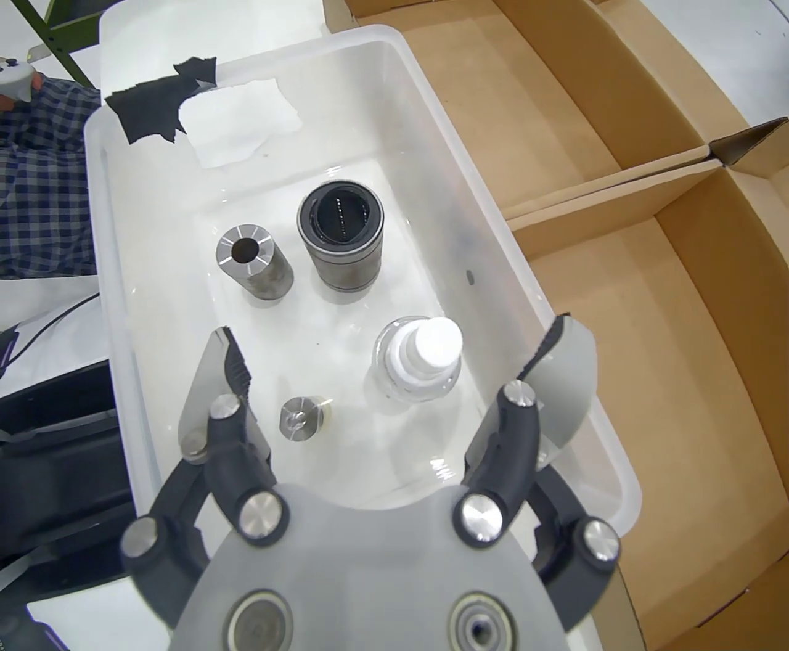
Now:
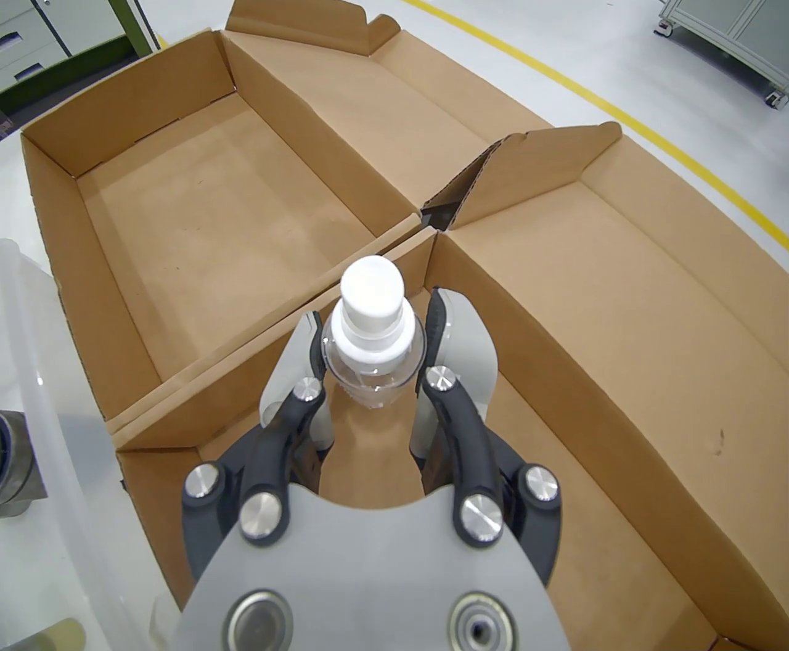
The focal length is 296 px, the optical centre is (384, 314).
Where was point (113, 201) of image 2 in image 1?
hidden
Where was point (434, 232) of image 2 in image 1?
[717, 165]
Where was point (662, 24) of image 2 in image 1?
out of view
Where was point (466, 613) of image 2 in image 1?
on the gripper
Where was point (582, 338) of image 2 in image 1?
out of view
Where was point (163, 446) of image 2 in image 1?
hidden
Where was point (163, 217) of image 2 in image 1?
hidden
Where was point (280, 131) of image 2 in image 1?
[538, 41]
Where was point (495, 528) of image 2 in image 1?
on the gripper
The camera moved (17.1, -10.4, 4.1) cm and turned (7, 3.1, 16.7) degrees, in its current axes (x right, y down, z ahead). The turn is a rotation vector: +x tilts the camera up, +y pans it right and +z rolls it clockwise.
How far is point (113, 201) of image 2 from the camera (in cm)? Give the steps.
In image 1: hidden, so can't triangulate
Depth: about 28.0 cm
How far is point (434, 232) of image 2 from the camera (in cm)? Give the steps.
In image 1: (717, 165)
Lens distortion: too large to triangulate
Depth: about 17.8 cm
